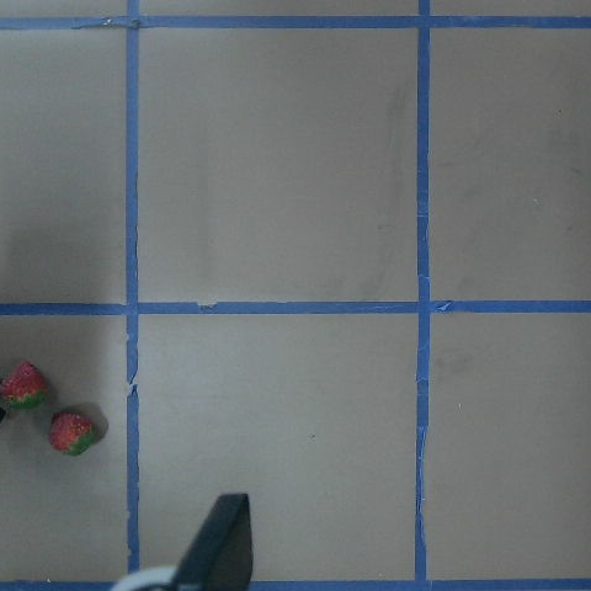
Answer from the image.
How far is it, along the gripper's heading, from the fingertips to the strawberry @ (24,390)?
I'd say 284mm.
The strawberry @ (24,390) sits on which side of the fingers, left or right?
Should be left.
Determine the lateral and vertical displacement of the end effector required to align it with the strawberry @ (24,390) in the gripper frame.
Move the gripper 294mm to the left and 46mm down.
